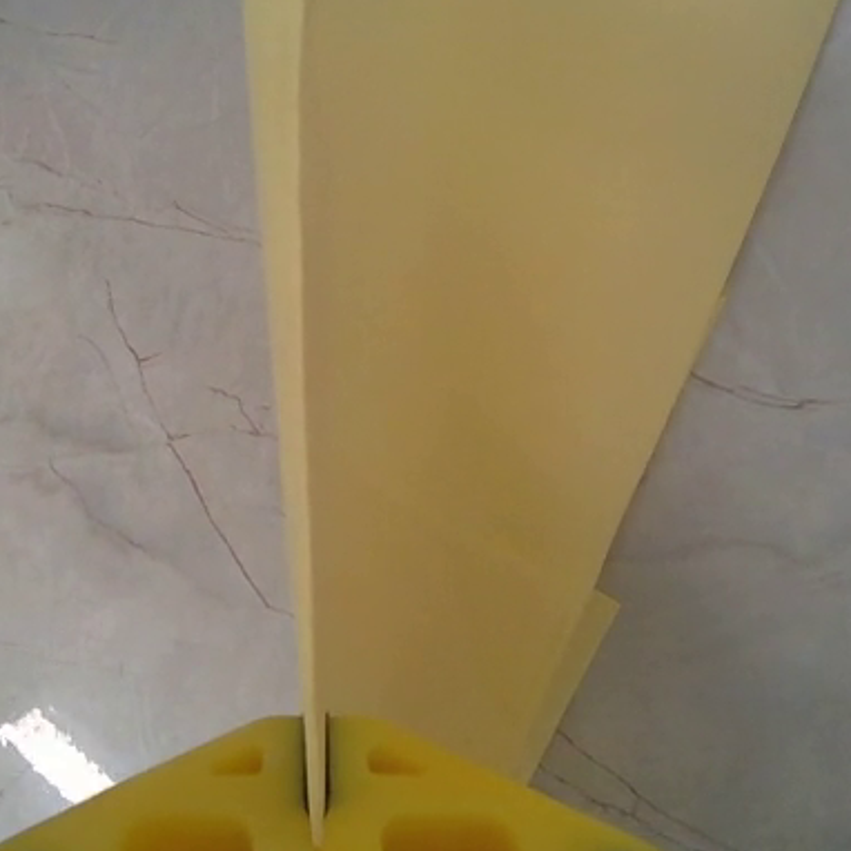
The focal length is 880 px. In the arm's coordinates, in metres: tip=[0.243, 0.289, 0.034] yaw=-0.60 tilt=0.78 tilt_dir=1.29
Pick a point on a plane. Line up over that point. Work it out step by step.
Plane: at (493, 299)
Where the gripper would land: (375, 750)
Offset right in the image ≈ 0.020 m
Offset up in the image ≈ 0.060 m
Image right, in the arm's axes = (cos(yaw), sin(yaw)) = (cos(-0.60), sin(-0.60)) = (0.825, -0.565)
Image up, in the arm's axes = (-sin(yaw), cos(yaw)) = (0.565, 0.825)
Move = offset right · image right + offset up · image up = 0.020 · (0.825, -0.565) + 0.060 · (0.565, 0.825) = (0.050, 0.038) m
Goal = tip + move = (0.243, 0.289) + (0.050, 0.038) = (0.293, 0.327) m
Length of the move = √(0.050² + 0.038²) = 0.063 m
Already lined up (within 0.02 m)? 0.063 ≥ 0.02, so no
